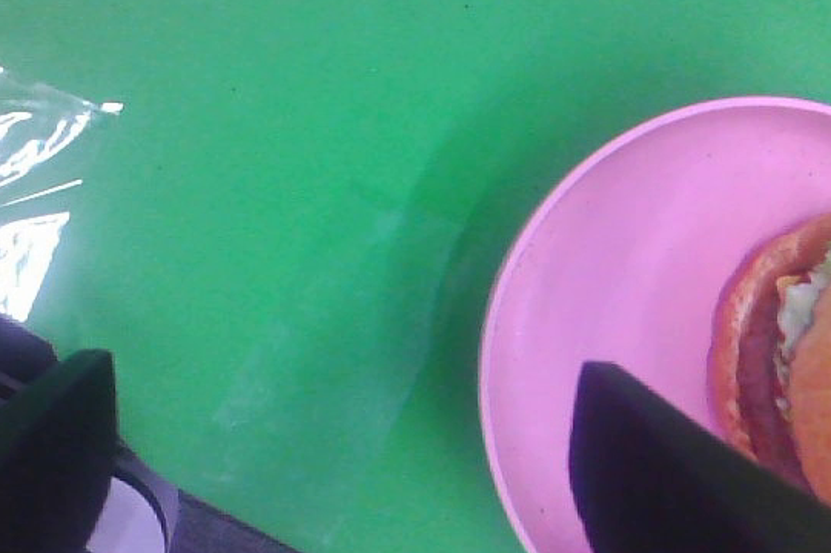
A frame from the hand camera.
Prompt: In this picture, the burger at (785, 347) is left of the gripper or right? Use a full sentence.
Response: The lateral correction needed for the burger at (785, 347) is to the right.

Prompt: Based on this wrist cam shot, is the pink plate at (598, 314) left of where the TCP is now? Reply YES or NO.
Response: NO

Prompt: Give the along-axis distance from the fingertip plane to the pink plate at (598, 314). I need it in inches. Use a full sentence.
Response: Counting only the direction the gripper points, the pink plate at (598, 314) is ahead of the jaw tips by 5.7 in.

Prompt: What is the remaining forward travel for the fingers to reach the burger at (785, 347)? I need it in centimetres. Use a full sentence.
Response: For the fingertips to be even with the burger at (785, 347), the arm must advance 11.9 cm.

